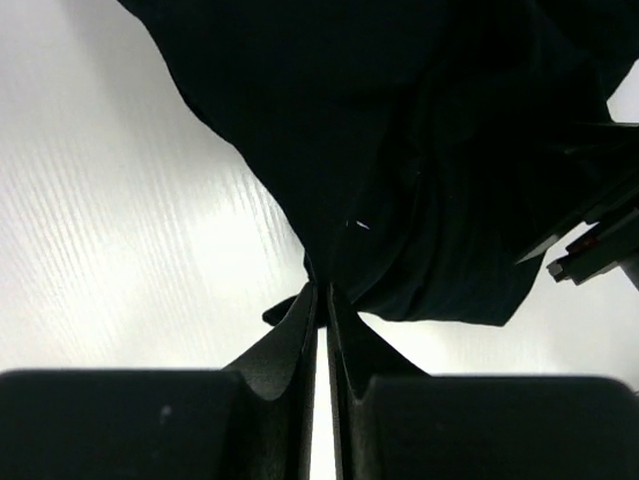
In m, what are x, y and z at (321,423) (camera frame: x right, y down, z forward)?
(0.002, 0.145, 0.358)

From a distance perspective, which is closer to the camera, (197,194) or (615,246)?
(615,246)

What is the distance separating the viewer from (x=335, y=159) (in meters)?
0.251

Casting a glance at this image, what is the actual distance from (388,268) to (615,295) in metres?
0.247

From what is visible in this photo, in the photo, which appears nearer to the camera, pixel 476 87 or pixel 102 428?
pixel 102 428

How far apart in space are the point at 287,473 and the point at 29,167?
238mm

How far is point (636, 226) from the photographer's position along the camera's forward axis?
0.596 feet

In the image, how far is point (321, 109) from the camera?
0.806 ft

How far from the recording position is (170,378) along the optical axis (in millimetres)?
35

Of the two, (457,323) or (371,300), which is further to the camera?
(457,323)

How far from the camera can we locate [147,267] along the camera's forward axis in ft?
0.901

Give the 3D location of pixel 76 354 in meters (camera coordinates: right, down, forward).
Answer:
(-0.152, 0.072, 0.286)

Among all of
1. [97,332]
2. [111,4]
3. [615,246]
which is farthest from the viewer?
[97,332]

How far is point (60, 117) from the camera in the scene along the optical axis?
23.2 cm

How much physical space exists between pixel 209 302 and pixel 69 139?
12.4cm

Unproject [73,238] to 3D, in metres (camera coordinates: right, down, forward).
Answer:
(-0.139, -0.001, 0.258)

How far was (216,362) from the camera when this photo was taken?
31.3 centimetres

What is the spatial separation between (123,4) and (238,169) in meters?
0.098

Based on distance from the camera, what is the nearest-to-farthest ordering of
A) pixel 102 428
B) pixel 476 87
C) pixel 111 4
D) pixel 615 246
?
pixel 102 428
pixel 615 246
pixel 111 4
pixel 476 87

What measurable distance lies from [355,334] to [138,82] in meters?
0.198

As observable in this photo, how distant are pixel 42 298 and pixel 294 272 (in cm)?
15.0

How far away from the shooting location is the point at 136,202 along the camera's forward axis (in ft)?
0.847

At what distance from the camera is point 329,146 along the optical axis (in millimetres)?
250
